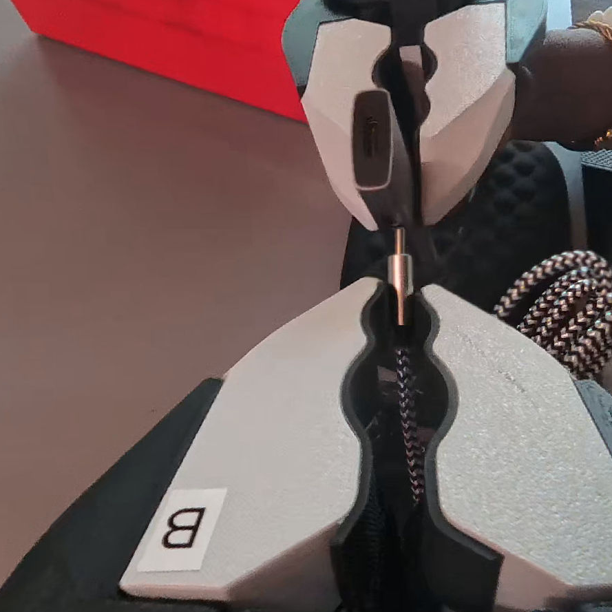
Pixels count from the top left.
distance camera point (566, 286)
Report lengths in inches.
About 6 in

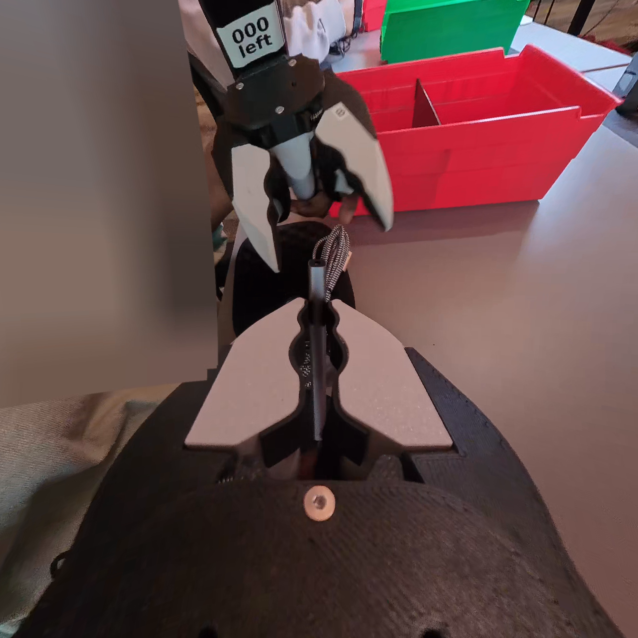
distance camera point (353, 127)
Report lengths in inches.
About 7 in

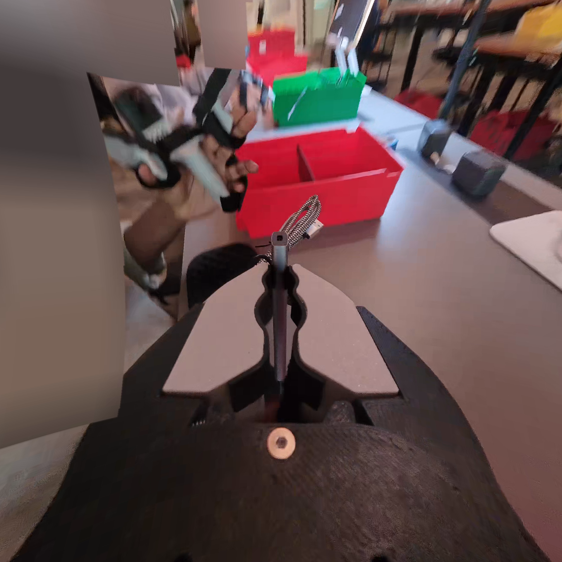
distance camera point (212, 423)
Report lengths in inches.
About 2 in

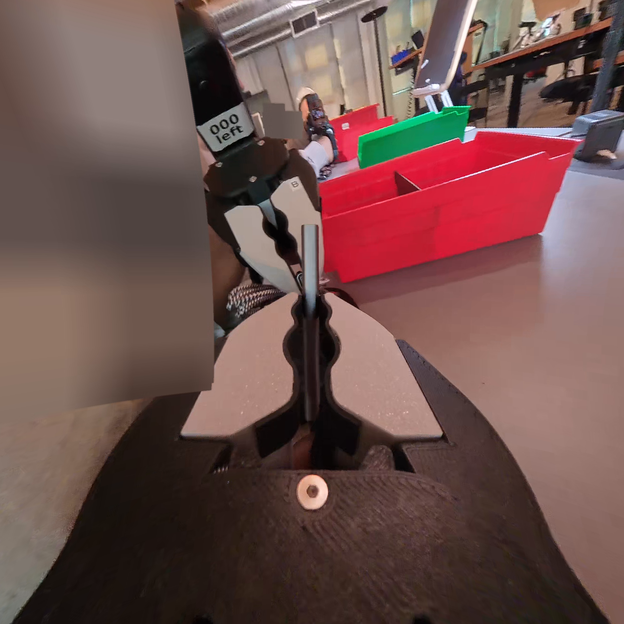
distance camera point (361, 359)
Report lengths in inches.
About 3 in

